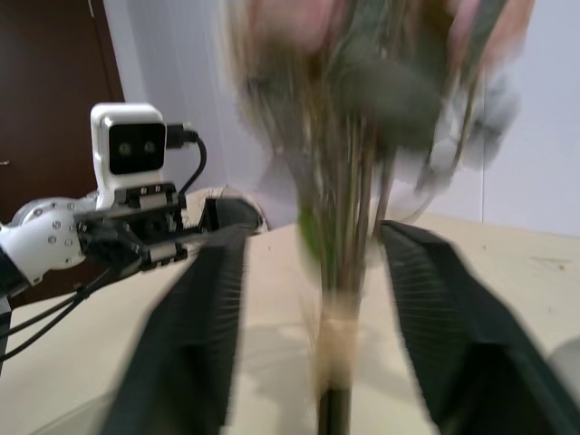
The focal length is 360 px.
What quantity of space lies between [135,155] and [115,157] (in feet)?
0.043

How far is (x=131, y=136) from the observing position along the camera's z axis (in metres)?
0.245

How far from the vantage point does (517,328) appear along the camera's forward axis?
6.5 centimetres

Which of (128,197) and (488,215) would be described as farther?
(488,215)

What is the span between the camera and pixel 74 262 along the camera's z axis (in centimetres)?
29.4

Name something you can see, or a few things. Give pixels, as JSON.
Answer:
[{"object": "stems", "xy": [349, 209]}]

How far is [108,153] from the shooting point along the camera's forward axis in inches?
9.55

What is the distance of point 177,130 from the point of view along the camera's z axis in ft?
0.928

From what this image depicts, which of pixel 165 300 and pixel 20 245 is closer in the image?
pixel 165 300

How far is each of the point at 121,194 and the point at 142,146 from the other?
0.037 metres

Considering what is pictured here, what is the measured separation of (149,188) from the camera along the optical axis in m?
0.258

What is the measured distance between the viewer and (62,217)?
0.281 m

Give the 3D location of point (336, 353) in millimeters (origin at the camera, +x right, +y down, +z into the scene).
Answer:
(17, 45, 118)

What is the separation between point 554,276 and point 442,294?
54.6 centimetres

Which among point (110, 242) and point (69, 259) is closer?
point (110, 242)

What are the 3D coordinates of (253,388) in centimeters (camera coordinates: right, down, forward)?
(-3.1, 16.9, 35.2)

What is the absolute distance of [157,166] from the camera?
0.262 m

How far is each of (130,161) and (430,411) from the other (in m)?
0.238
